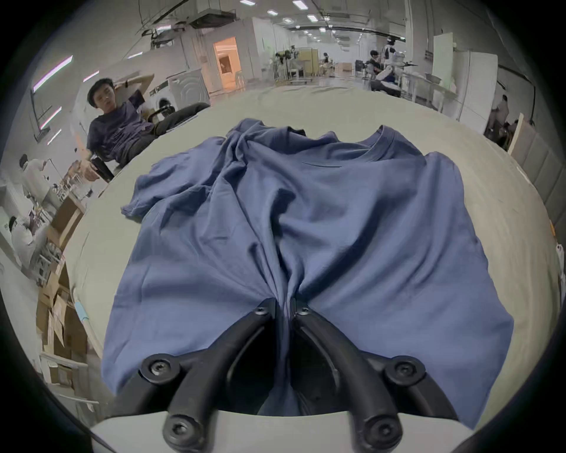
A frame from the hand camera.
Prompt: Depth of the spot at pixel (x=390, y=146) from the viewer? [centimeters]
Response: about 17.9 cm

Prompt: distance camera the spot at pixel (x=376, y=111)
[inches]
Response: about 15.7 in

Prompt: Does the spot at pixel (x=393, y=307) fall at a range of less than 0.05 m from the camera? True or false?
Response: false

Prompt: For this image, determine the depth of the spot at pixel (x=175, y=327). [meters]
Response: about 0.117 m

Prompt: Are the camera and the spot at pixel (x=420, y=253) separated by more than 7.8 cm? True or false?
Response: true

